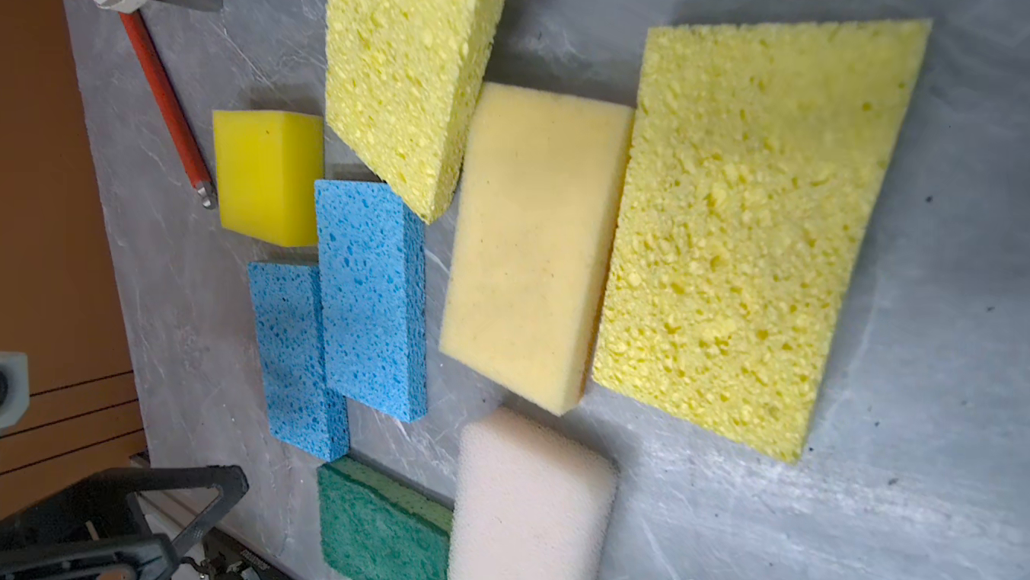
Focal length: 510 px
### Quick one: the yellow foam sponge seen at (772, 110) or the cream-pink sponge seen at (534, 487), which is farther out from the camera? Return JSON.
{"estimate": "cream-pink sponge"}

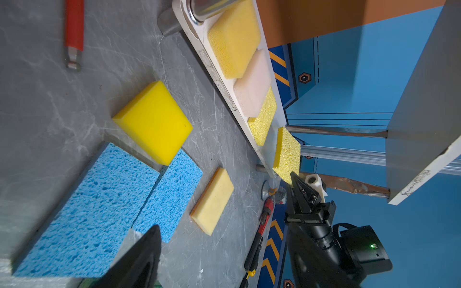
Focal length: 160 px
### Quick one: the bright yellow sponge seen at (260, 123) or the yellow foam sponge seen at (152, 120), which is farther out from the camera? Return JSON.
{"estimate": "bright yellow sponge"}

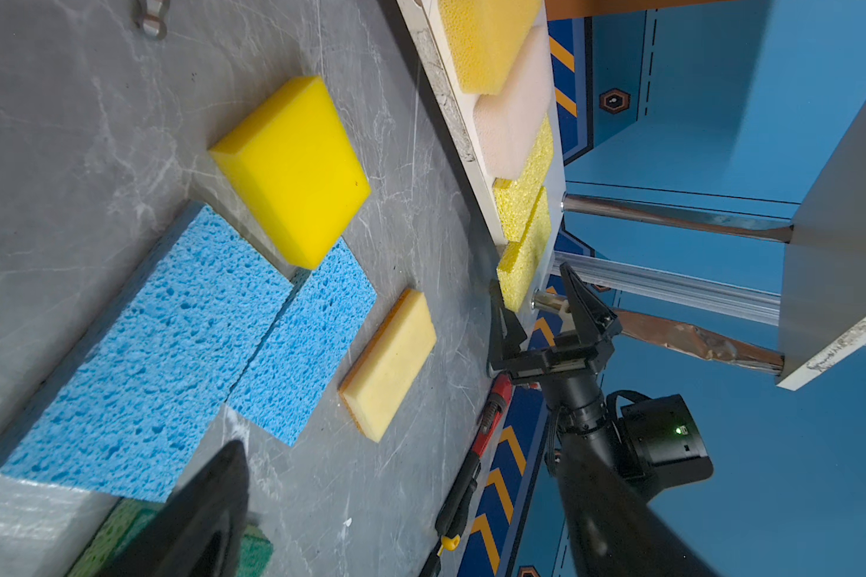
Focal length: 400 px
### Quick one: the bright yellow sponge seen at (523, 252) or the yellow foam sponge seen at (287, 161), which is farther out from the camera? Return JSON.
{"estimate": "bright yellow sponge"}

